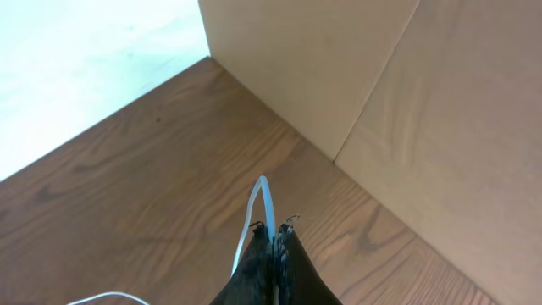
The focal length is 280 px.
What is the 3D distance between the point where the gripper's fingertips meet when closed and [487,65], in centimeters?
27.7

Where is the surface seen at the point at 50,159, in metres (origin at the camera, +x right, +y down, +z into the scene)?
(-0.442, 0.017, 0.551)

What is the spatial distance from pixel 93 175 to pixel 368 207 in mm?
542

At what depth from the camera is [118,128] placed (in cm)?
59.2

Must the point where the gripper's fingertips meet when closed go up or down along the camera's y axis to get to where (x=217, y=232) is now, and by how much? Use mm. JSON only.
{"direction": "down", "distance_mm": 113}

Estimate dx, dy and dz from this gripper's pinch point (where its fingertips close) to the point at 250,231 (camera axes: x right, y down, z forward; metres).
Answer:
(-0.033, 0.111, 0.403)

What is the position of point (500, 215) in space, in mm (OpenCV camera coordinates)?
(293, 81, 343)

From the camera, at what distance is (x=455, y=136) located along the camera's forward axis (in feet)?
1.054

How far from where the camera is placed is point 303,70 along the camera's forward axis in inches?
17.92

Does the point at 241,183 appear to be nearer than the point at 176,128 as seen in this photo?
Yes

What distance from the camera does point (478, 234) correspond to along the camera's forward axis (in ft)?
1.287

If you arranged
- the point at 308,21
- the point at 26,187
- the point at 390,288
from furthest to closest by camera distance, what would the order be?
1. the point at 26,187
2. the point at 390,288
3. the point at 308,21

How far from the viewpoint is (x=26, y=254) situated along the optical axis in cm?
46.6

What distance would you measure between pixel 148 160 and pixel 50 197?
0.613 ft

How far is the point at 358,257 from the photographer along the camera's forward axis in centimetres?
48.6

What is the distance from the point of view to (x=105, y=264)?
1.522ft

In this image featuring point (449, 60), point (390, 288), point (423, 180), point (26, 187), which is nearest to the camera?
point (449, 60)

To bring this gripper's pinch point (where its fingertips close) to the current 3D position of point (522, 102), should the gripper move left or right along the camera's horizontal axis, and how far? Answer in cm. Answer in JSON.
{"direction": "right", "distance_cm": 23.1}

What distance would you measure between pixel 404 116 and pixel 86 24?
0.519 meters

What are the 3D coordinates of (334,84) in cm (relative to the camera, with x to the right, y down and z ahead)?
(10.1, -10.3, 42.2)

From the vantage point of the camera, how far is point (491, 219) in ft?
1.169

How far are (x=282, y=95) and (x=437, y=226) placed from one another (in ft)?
1.185

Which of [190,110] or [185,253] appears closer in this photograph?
[185,253]

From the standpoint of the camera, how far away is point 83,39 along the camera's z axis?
465 mm

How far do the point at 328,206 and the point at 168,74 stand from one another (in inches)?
18.55

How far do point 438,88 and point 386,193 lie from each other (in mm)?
251

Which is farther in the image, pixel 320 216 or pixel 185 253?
pixel 320 216
